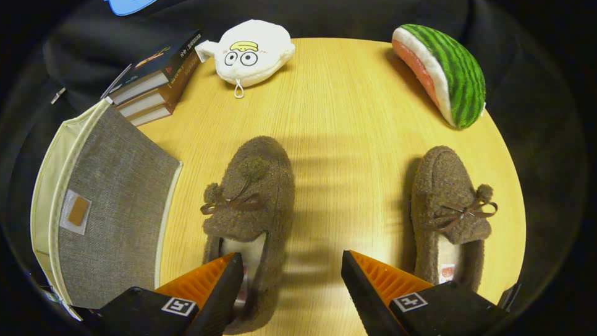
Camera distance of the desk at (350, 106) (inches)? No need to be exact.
It's roughly 12 inches from the lens.
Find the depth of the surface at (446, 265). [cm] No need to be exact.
I'd say 13 centimeters.
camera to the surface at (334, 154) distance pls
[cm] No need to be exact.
That's 26 centimeters.
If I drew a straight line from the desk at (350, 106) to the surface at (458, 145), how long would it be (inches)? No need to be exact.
Around 8 inches.
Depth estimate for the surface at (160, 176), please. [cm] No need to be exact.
I'd estimate 24 centimeters.
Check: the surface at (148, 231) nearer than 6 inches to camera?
no
